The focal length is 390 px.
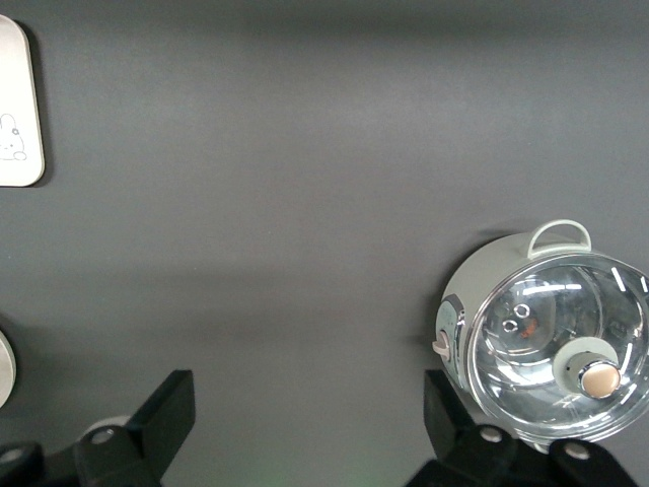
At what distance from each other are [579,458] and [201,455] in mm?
680

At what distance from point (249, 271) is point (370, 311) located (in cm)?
18.9

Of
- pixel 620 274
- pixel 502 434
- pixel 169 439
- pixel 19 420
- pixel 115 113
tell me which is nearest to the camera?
pixel 502 434

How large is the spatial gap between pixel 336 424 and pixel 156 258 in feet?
1.252

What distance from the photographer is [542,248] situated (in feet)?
1.474

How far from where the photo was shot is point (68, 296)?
59.2 cm

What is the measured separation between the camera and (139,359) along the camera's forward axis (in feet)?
2.003

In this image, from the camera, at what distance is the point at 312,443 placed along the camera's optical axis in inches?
25.00

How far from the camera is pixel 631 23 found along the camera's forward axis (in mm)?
501

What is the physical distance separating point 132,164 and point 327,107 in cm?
28.5

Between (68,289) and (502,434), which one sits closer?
(502,434)

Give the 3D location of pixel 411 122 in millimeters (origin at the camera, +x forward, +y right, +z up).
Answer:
(531, 114, 167)

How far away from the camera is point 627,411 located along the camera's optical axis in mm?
480

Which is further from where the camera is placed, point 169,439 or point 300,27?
point 300,27

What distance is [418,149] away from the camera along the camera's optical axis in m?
0.538

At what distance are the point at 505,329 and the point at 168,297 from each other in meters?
0.464

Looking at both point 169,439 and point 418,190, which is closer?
point 169,439

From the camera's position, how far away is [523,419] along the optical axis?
1.554 ft

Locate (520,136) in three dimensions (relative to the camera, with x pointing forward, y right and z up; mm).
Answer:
(532, 264, 148)

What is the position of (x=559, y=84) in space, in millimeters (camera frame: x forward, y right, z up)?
(517, 309, 214)

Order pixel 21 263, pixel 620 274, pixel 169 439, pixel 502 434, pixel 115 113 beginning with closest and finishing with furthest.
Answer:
pixel 502 434, pixel 169 439, pixel 620 274, pixel 115 113, pixel 21 263

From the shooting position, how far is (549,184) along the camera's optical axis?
1.785ft

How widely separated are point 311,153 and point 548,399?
0.443 m
